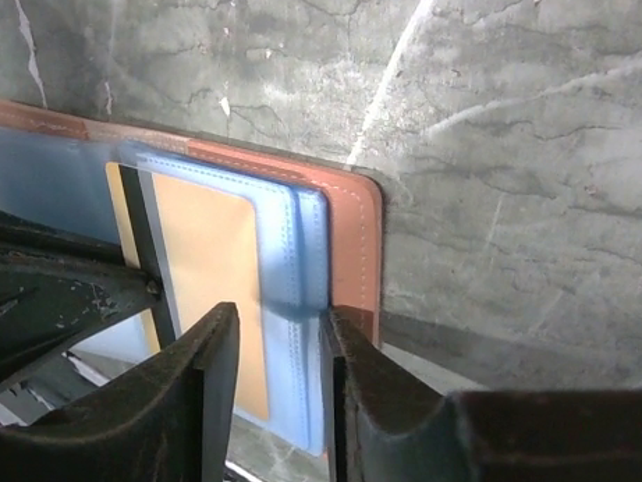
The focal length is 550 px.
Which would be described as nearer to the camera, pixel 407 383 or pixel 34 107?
pixel 407 383

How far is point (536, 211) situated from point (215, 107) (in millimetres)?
83

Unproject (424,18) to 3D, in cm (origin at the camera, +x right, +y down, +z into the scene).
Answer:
(1.9, -4.1, 10.2)

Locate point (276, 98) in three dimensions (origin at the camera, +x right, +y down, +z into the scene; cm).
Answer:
(-1.1, -3.4, 13.0)

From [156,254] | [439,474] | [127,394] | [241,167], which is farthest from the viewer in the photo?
[156,254]

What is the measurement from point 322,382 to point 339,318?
3.1 cm

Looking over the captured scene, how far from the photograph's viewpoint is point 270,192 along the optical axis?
135 millimetres

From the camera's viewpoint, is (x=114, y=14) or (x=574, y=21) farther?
(x=114, y=14)

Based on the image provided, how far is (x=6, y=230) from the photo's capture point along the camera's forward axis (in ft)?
0.531

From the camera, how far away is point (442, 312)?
0.436 ft

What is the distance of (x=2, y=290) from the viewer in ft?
0.514

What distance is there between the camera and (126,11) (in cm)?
14.3

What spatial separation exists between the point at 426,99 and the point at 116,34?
92mm

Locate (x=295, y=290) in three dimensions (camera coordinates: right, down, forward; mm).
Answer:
(-7, 13, 147)

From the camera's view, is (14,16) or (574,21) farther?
(14,16)

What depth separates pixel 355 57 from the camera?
0.114 meters

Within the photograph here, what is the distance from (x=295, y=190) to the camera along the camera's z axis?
0.433ft

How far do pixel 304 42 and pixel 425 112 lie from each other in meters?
0.031

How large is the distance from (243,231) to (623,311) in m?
0.090

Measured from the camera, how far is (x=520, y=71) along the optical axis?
9.8cm

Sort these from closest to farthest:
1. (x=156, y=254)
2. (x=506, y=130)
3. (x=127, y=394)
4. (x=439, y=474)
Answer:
(x=439, y=474), (x=127, y=394), (x=506, y=130), (x=156, y=254)

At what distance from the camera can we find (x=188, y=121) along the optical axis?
15.0 centimetres

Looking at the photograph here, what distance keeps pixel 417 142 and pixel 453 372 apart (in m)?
0.061
